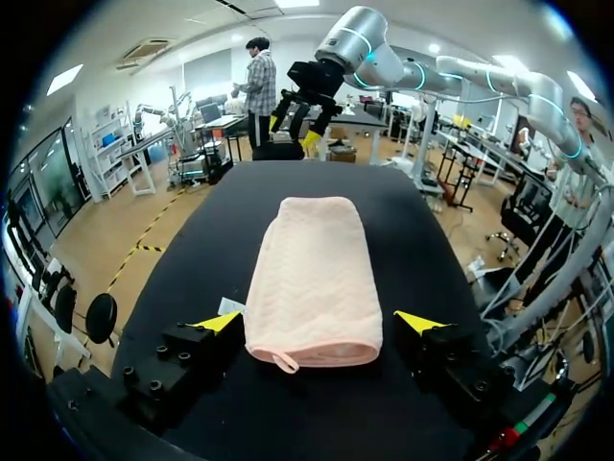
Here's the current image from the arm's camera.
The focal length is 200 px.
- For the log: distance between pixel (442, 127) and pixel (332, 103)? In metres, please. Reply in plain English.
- A straight line from pixel (442, 127) to pixel (332, 103) would be 4.54m long.
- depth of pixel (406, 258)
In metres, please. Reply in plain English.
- Pixel (406, 258) is at a depth of 0.38m.
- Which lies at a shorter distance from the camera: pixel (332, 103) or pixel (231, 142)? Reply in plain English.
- Checking pixel (332, 103) against pixel (231, 142), the one with less depth is pixel (332, 103).
